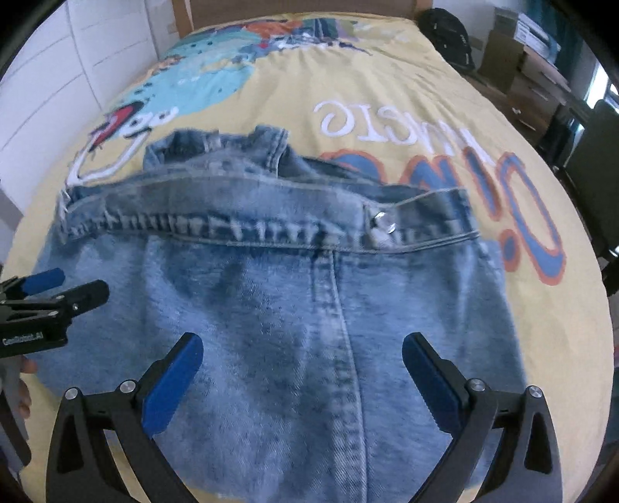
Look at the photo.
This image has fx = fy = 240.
whats closer to the camera the point at (375, 387) or the point at (159, 199) -> The point at (375, 387).
Depth reading at the point at (277, 103) in inches? -> It's roughly 12 inches from the lens.
The point at (392, 342) and the point at (294, 259): which is further from the camera? -> The point at (294, 259), by depth.
